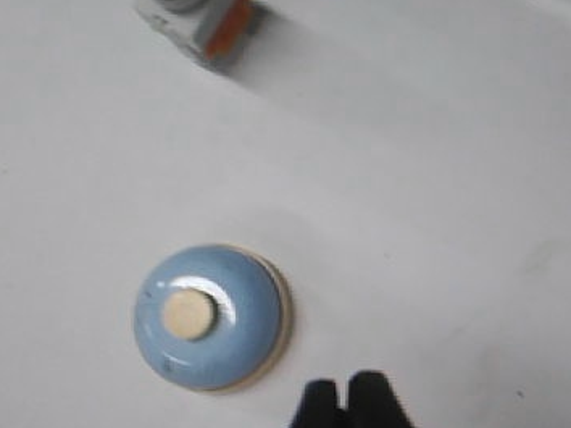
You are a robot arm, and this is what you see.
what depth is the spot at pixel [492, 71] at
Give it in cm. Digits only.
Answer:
32.5
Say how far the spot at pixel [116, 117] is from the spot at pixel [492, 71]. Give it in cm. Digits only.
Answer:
16.1
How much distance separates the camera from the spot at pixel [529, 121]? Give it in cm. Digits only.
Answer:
31.8
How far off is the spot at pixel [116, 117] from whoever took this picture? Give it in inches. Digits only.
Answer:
13.8
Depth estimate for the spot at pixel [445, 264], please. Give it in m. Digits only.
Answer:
0.315
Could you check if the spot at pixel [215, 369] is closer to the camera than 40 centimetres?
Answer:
yes
